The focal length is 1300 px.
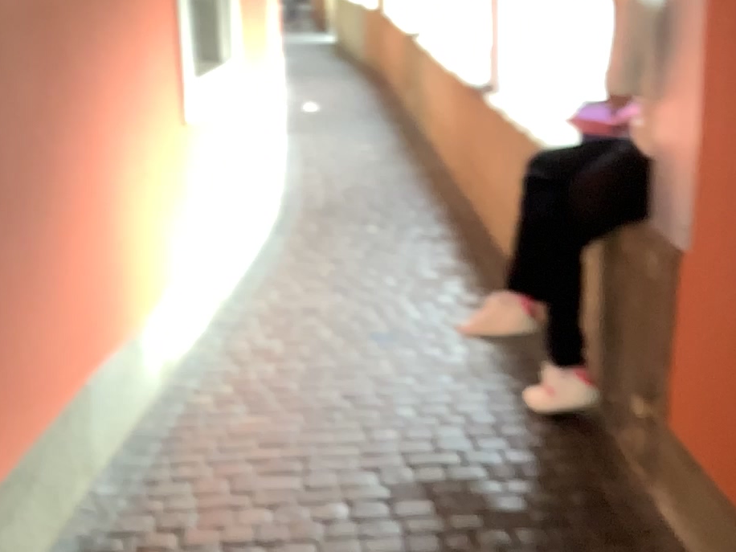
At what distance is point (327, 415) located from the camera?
3.86 meters

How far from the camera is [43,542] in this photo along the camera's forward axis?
282cm

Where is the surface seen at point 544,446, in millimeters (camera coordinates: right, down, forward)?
(487, 471, 3585)

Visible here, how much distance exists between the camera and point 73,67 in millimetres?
3083

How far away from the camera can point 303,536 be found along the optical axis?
10.1 ft

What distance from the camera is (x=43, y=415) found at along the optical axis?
289 centimetres

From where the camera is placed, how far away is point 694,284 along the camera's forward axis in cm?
300

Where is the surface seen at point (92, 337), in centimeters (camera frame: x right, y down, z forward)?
(-69, 15, 325)

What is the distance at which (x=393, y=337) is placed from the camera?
464 centimetres

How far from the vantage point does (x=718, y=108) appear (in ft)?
9.33

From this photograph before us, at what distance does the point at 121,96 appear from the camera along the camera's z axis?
3.50 meters
